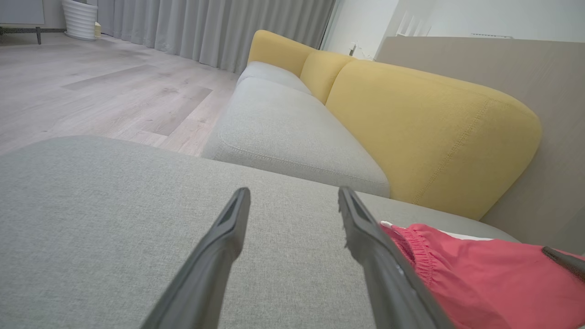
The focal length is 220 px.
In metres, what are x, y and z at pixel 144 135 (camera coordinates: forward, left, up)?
(1.077, 0.722, 0.189)

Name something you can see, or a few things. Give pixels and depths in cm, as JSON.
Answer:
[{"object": "beige wall panel", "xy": [503, 74], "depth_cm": 77.1}, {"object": "white ribbed pot", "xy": [79, 18], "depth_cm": 221.8}, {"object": "grey sofa cushion", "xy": [283, 133], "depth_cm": 65.8}]

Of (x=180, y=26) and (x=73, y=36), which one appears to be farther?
(x=180, y=26)

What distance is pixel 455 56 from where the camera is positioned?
3.239ft

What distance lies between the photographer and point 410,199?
2.214 ft

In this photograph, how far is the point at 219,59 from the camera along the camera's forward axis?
10.796 feet

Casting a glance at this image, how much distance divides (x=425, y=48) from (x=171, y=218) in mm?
1477

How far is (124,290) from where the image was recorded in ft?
0.57

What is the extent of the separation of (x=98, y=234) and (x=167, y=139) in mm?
1041

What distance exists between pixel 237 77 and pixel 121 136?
2.37m

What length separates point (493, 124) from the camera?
543mm

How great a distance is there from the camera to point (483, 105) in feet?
1.80

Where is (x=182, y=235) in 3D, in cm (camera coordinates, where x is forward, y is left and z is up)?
(23.2, 11.5, -6.4)

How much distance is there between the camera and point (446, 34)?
1392 millimetres

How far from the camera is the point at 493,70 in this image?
2.660ft

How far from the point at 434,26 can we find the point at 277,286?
2005 mm

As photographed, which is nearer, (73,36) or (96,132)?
(96,132)
